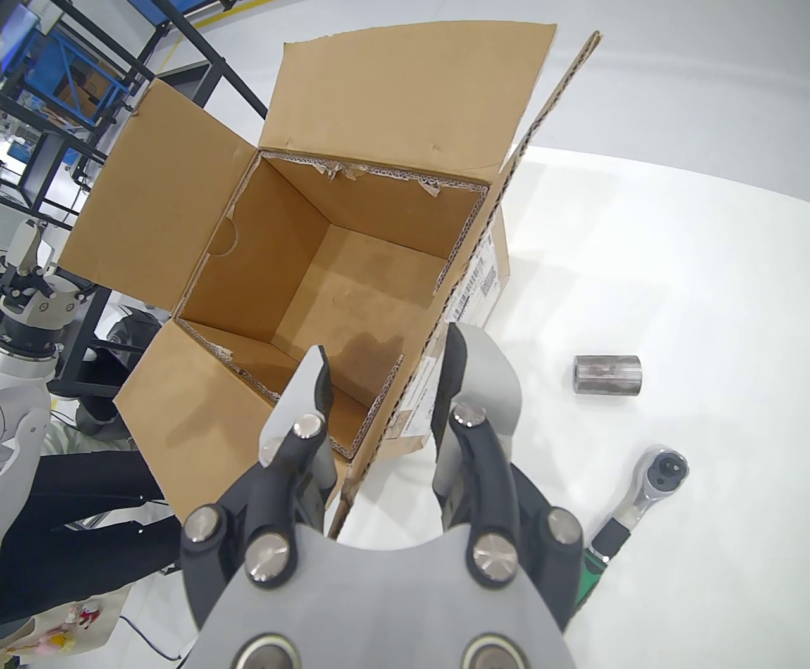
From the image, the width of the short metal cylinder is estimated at 0.036 meters.
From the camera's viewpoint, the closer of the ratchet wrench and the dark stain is the ratchet wrench.
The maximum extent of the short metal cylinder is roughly 0.058 meters.
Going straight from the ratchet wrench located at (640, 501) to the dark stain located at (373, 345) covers 0.324 meters.
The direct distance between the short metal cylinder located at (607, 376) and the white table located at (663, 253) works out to 0.150 meters.
